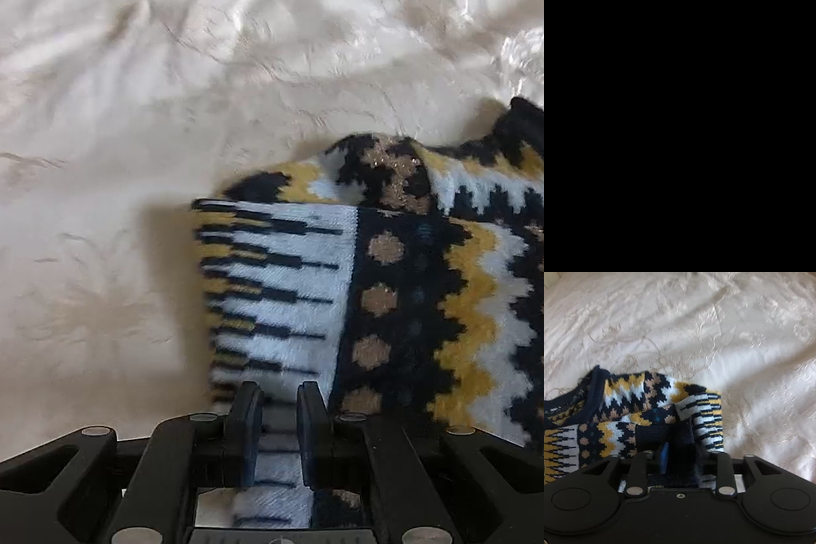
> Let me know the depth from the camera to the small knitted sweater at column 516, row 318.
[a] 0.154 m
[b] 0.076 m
a
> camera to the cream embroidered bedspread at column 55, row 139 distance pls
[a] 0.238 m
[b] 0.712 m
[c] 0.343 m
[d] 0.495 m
a
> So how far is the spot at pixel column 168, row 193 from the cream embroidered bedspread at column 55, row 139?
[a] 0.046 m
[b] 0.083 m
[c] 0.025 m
b
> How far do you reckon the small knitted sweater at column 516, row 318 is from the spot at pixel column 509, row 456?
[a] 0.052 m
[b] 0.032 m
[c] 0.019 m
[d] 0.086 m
d
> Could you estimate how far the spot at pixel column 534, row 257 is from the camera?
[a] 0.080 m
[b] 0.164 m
b
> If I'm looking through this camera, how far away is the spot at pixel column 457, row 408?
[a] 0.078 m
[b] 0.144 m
b
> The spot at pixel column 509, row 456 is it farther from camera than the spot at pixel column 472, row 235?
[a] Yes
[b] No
b
